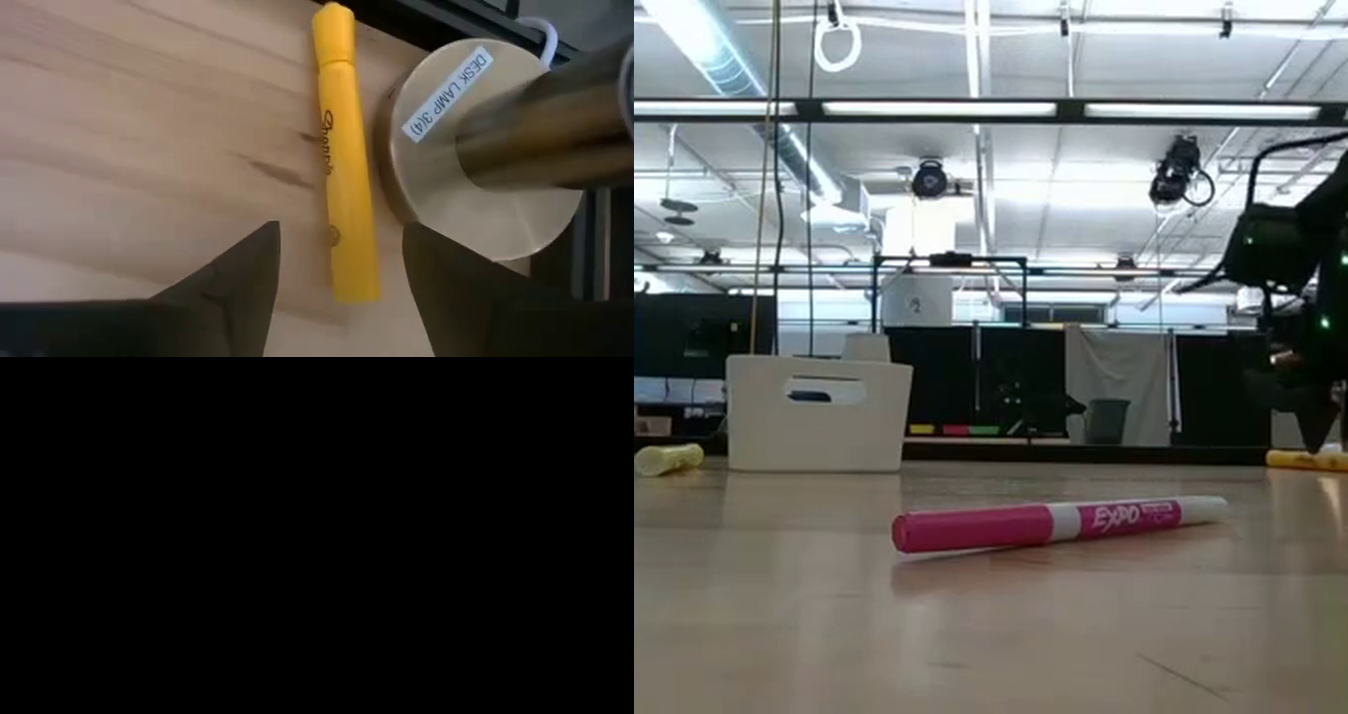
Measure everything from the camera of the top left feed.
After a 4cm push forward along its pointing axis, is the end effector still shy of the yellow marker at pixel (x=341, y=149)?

No.

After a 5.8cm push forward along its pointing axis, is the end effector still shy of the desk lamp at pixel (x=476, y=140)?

No.

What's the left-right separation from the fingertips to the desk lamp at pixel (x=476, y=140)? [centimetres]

5.5cm to the right.

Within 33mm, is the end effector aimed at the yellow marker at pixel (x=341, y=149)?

Yes.

